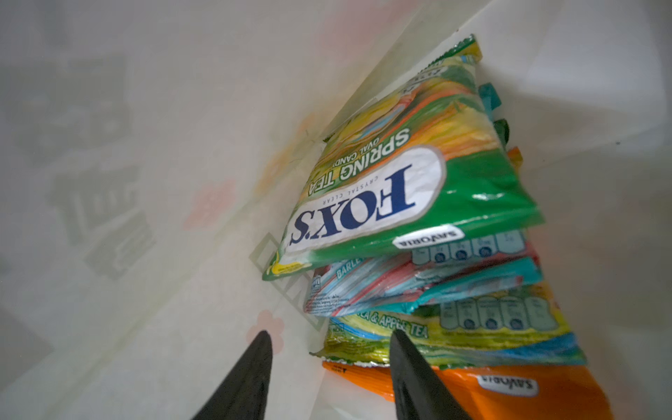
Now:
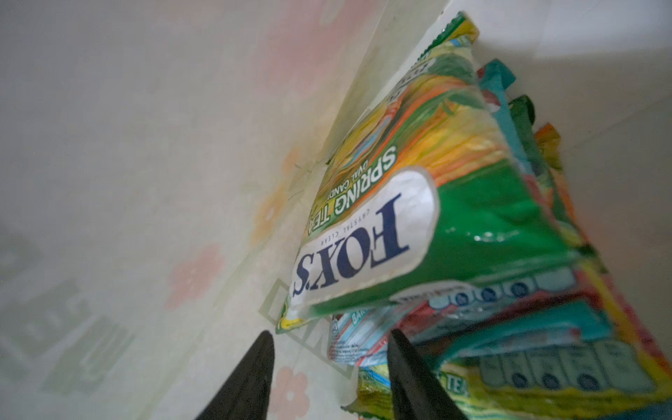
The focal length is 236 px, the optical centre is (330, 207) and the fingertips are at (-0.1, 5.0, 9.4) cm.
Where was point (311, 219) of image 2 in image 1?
[311, 183]
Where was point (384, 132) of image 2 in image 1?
[398, 117]
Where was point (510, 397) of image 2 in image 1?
[460, 336]
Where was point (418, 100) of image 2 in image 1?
[432, 96]
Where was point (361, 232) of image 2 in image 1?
[367, 194]
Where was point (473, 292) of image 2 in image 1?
[451, 250]
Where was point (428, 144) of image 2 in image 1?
[440, 130]
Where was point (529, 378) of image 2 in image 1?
[476, 322]
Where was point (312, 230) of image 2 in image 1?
[313, 192]
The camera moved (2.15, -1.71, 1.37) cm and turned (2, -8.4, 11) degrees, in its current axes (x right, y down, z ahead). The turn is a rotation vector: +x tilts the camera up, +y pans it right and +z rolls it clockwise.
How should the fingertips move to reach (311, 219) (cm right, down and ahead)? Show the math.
Same point in image 1: (311, 183)
Lens distortion: small
Without the rotation = (311, 183) rotated by (-2, 8.4, -11) degrees = (342, 192)
Disparity in x = 342 - 311 = 31 px
Pixels from centre = 342 - 330 = 12 px
Depth = (focal length * move right - pixels from centre * move ahead) / disparity = (236 * 2.15 - 12 * 1.37) / 31 = (507.4 - 16.44) / 31 = 490.96 / 31 = 15.8 cm
Right of the camera = (x - centre x) * depth / focal length = (311 - 330) * 15.8 / 236 = -1.3 cm
Down from the camera = (y - centre y) * depth / focal length = (219 - 207) * 15.8 / 236 = 0.8 cm
Offset = (right, down, depth) - fingertips = (-1.3, 0.8, 15.8) - (-0.1, 5.0, 9.4) = (-1.2, -4.2, 6.4) cm
Would closing now pinch that exact spot? no
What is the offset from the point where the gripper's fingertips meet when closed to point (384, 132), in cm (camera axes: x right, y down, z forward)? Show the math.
Same point in image 1: (398, 117)
Lens distortion: small
Without the rotation = (398, 117) rotated by (-2, 8.4, -11) degrees = (417, 107)
Disparity in x = 417 - 384 = 33 px
Pixels from centre = 417 - 330 = 87 px
Depth = (focal length * move right - pixels from centre * move ahead) / disparity = (236 * 2.15 - 87 * 1.37) / 33 = (507.4 - 119.19) / 33 = 388.21 / 33 = 11.8 cm
Right of the camera ≈ 2.7 cm
Down from the camera ≈ -3.5 cm
Offset = (right, down, depth) - fingertips = (2.7, -3.5, 11.8) - (-0.1, 5.0, 9.4) = (2.8, -8.5, 2.4) cm
Would closing now pinch that exact spot? no
